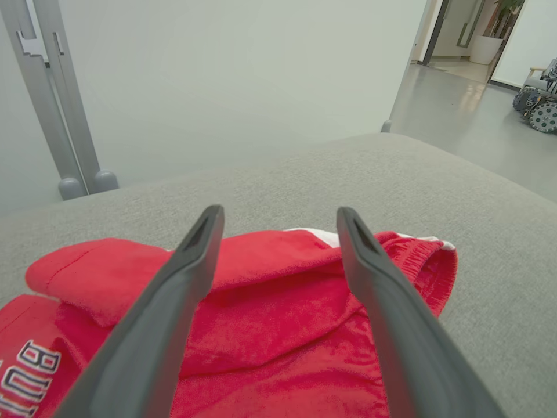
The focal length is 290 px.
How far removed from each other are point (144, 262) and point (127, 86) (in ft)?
1.582

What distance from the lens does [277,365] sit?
0.565ft

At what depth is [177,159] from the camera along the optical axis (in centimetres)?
66.2

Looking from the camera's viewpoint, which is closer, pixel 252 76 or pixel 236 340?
pixel 236 340

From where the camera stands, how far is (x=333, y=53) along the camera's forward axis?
74.6cm

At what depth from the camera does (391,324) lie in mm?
68

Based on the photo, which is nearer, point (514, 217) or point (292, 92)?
point (514, 217)

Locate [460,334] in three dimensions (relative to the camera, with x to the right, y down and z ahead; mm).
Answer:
(142, 98, 223)

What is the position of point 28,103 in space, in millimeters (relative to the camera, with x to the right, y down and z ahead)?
(-427, -180, 449)

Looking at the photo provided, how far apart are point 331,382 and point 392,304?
0.110 m

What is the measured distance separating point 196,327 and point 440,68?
16.065 feet

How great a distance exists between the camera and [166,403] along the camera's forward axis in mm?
62

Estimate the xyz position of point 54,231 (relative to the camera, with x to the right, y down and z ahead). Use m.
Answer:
(-0.215, 0.022, 0.261)

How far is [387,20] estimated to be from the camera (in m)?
0.788

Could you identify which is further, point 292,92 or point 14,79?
point 292,92

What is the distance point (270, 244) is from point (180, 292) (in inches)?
5.11

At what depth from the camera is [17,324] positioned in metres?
0.162

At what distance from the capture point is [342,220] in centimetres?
10.2

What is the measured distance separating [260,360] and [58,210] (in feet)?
0.895

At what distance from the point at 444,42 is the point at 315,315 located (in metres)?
4.938

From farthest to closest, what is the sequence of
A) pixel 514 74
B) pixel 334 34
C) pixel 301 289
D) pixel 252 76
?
pixel 514 74, pixel 334 34, pixel 252 76, pixel 301 289

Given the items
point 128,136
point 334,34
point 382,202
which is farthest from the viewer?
point 334,34

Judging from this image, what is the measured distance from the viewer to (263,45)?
627 millimetres
